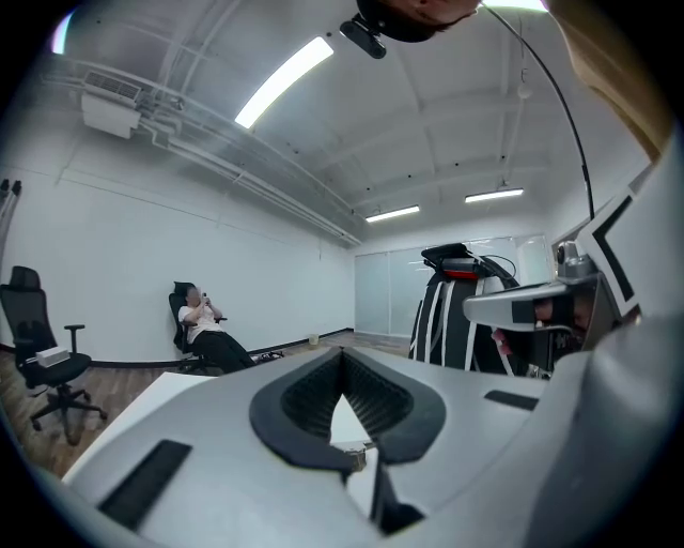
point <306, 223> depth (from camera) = 3.76 metres
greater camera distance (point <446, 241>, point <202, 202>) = Point <446, 241>
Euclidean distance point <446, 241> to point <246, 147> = 4.69 metres
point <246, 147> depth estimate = 1.92 metres
